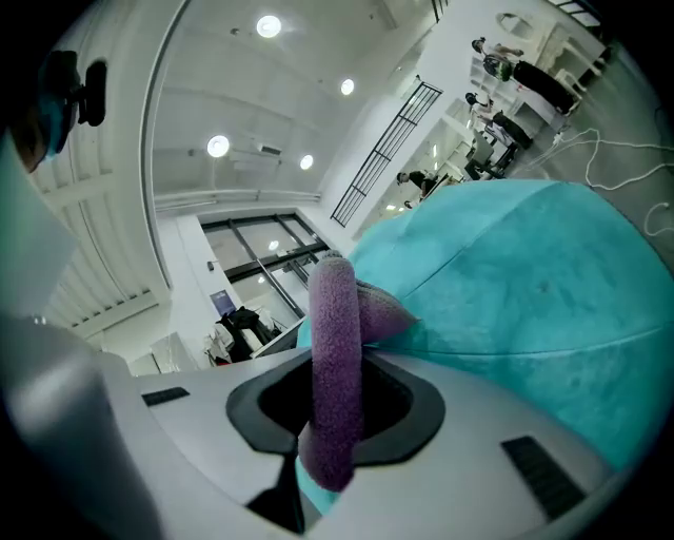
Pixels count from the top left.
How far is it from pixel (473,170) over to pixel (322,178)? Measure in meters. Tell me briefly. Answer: Going straight from pixel (473,170) to pixel (322,178) covers 6.51 meters.
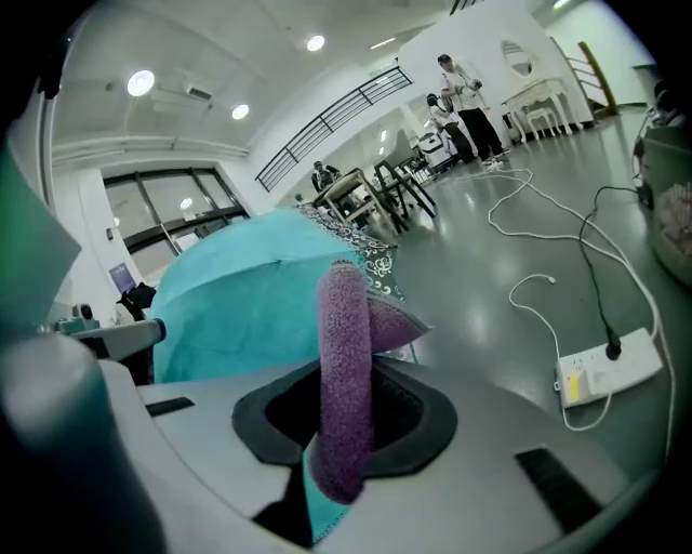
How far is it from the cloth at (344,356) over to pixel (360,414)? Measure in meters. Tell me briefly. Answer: Going straight from the cloth at (344,356) to pixel (360,414) covers 0.04 meters.
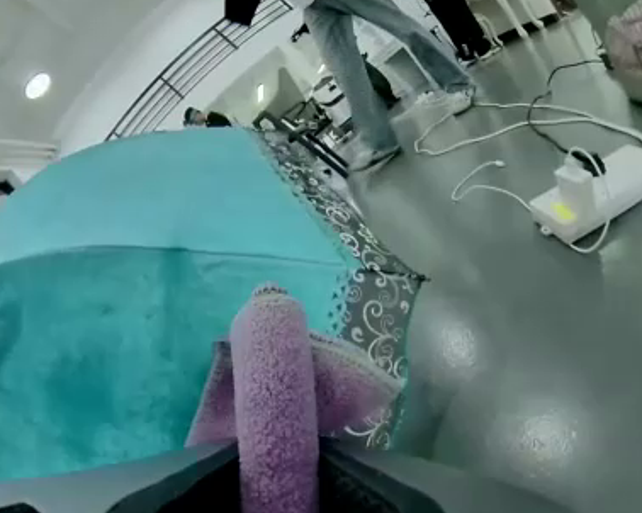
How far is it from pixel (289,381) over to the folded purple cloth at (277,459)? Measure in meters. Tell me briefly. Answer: Going straight from pixel (289,381) to the folded purple cloth at (277,459) covers 0.03 meters.
